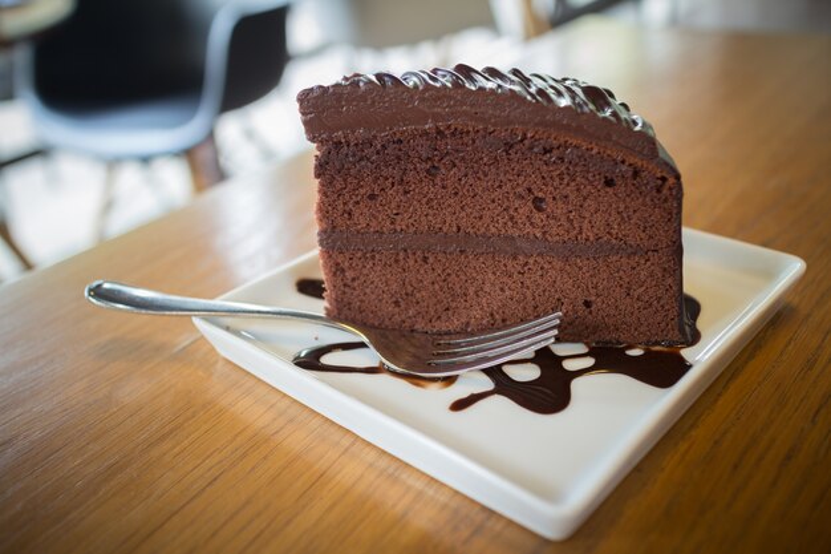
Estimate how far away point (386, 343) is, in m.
0.383
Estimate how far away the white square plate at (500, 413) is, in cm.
34.1
